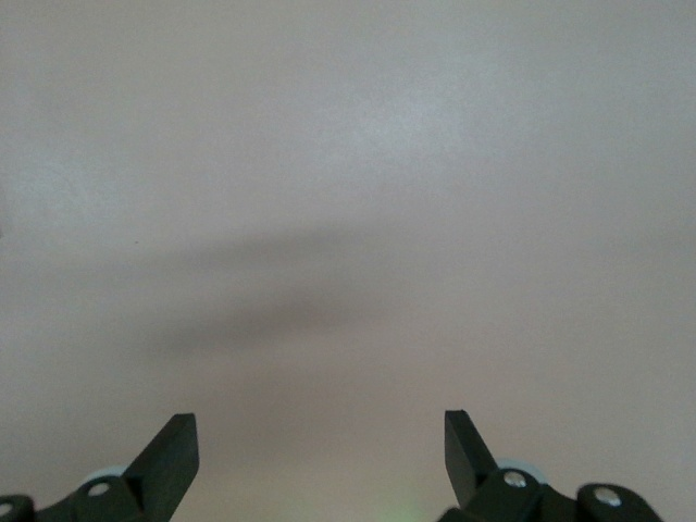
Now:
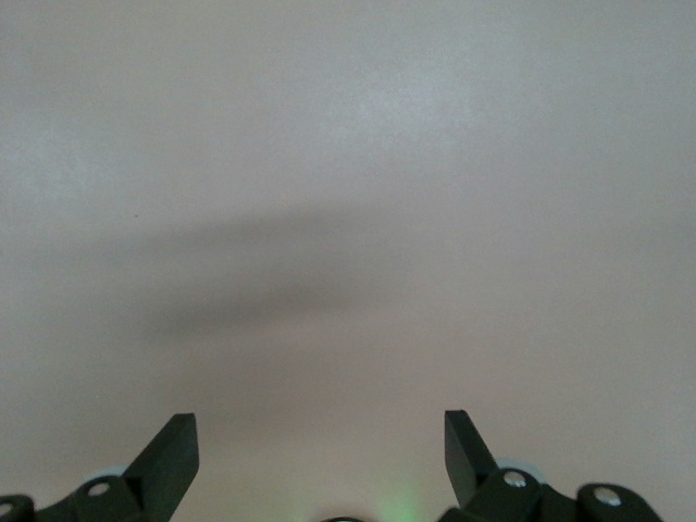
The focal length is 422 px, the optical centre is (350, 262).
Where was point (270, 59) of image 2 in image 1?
[265, 90]
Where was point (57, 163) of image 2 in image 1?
[60, 192]
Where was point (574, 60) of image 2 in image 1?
[558, 86]
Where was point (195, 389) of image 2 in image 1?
[195, 411]
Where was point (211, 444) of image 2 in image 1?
[211, 465]
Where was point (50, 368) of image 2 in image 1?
[52, 391]
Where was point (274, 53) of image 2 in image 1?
[269, 85]
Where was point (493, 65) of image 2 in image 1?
[480, 92]
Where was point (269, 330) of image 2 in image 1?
[267, 351]
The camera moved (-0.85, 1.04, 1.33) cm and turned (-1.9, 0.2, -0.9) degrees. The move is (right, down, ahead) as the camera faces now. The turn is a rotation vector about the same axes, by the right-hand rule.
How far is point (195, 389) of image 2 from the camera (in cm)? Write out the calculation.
Match in image 1: (195, 411)
Lens distortion: small
With the camera's turn undone = (195, 411) rotated by (1.9, -0.2, 0.9) degrees = (193, 393)
Disparity in y = 393 − 389 = 4 px, too small to triangulate
Estimated depth ≈ 60.2 cm
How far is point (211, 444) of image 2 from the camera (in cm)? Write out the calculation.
Match in image 1: (211, 465)
Lens distortion: small
With the camera's turn undone = (211, 465) rotated by (1.9, -0.2, 0.9) degrees = (208, 446)
Disparity in x = 208 − 211 = -3 px, too small to triangulate
Estimated depth ≈ 62.3 cm
